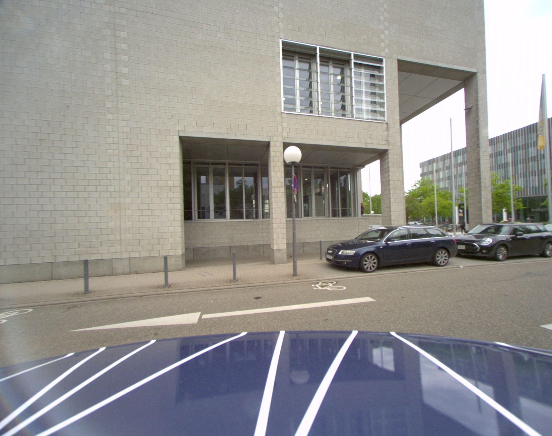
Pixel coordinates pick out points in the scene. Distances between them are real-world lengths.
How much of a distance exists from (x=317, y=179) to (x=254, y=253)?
7484mm

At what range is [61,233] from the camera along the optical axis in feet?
22.7

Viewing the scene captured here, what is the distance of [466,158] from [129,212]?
15745 mm

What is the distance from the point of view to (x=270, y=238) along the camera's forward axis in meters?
8.74

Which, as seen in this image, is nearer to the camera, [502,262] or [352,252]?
[352,252]

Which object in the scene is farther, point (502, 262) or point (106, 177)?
point (502, 262)

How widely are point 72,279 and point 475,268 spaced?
13.5m

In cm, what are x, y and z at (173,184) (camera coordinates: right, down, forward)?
(-353, -116, 759)

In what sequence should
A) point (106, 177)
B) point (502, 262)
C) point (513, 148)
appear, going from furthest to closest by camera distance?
point (513, 148)
point (502, 262)
point (106, 177)

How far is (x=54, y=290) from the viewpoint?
20.6 feet

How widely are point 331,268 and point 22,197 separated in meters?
10.1

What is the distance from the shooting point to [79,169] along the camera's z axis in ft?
23.2

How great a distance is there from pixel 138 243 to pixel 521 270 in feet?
42.7

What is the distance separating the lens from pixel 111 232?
7193 millimetres

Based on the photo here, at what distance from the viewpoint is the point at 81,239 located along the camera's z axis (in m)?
7.01

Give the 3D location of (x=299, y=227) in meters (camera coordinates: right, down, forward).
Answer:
(1.26, 0.49, 11.23)

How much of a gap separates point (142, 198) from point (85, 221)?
1792mm

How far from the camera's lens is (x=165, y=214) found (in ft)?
25.5

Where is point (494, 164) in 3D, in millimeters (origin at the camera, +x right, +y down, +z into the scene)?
(70312, -16886, 67036)

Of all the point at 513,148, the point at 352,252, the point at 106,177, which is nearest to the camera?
the point at 352,252

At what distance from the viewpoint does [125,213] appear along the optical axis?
730 centimetres

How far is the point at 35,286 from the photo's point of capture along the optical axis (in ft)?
21.9

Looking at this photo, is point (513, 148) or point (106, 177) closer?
point (106, 177)
